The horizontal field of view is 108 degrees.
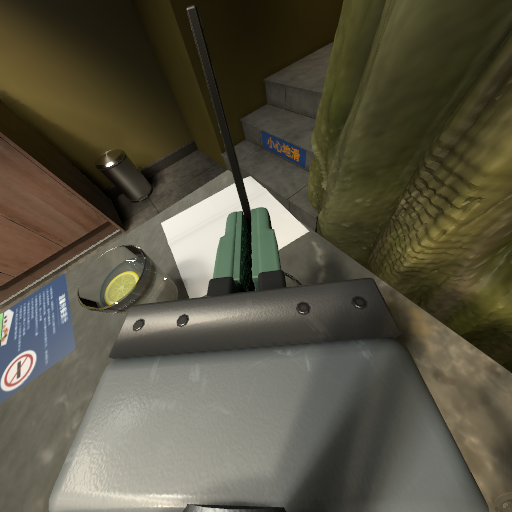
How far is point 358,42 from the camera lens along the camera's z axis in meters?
0.521

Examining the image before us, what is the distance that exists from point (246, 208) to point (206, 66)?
6.1cm

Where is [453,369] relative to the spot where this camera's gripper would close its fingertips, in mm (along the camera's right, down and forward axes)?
(200, 131, 54)

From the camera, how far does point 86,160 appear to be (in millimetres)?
1546

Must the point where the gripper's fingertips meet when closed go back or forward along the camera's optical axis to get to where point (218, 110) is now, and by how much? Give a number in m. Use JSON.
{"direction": "back", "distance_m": 0.055}

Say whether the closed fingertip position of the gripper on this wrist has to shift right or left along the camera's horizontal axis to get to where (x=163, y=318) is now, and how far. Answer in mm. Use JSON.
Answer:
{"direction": "left", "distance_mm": 32}

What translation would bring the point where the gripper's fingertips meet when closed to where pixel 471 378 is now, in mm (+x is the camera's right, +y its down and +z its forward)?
(212, 137, 49)

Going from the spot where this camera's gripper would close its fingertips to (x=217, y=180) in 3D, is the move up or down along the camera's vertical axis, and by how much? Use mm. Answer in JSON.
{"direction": "up", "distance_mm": 153}

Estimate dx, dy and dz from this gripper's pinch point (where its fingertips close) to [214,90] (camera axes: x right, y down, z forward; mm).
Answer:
(-14, -46, -59)

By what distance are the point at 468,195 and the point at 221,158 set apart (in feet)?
5.475

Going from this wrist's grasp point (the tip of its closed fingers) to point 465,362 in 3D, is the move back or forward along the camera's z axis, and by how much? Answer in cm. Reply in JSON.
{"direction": "forward", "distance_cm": 5.5}

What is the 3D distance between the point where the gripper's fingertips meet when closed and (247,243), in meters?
0.017

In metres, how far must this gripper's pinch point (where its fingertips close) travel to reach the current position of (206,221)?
0.243

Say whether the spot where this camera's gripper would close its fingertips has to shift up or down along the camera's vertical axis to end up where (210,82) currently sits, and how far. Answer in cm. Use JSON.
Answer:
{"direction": "up", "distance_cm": 4.8}

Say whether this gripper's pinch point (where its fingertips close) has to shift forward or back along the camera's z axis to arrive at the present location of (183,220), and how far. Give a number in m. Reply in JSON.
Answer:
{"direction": "forward", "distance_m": 0.238}

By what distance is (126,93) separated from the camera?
4.756 ft

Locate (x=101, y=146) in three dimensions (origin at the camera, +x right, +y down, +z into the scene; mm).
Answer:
(-1301, -922, 1550)

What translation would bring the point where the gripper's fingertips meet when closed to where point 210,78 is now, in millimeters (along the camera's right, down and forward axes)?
(-15, -49, -62)

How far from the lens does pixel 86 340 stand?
0.897 ft
